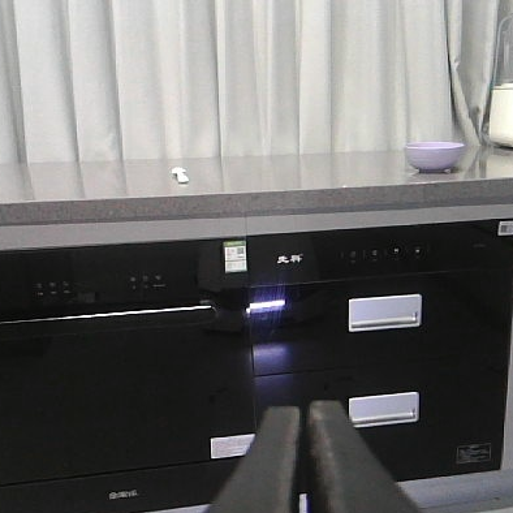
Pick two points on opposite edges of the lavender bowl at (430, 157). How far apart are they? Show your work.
Real span ~ 11.3 cm
Edge pixels: (406, 157), (460, 157)
Apparent span = 460 - 406 = 54 px
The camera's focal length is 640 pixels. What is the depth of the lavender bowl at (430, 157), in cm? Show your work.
Depth = focal length * real span / apparent span = 640 * 11.3 / 54 = 133.9 cm
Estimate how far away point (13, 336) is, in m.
1.250
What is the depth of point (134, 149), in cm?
179.9
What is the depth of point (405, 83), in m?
1.890
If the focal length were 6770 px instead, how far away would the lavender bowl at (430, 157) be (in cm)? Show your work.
Depth = focal length * real span / apparent span = 6770 * 11.3 / 54 = 1416.7 cm
